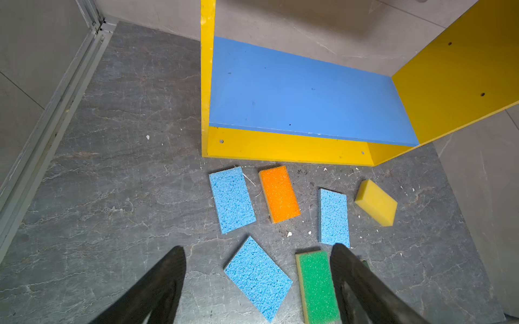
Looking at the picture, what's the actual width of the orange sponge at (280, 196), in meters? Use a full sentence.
The physical width of the orange sponge at (280, 196) comes out to 0.070 meters.
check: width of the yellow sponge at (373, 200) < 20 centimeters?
yes
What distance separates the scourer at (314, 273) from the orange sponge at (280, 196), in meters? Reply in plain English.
Straight-line distance, the scourer at (314, 273) to the orange sponge at (280, 196): 0.162 meters.
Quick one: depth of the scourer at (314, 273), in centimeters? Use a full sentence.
The scourer at (314, 273) has a depth from the camera of 37.4 centimeters.
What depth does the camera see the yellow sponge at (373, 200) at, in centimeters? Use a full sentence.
The depth of the yellow sponge at (373, 200) is 47.5 centimeters.
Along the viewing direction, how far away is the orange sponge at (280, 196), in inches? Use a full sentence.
In this image, the depth of the orange sponge at (280, 196) is roughly 16.4 inches.
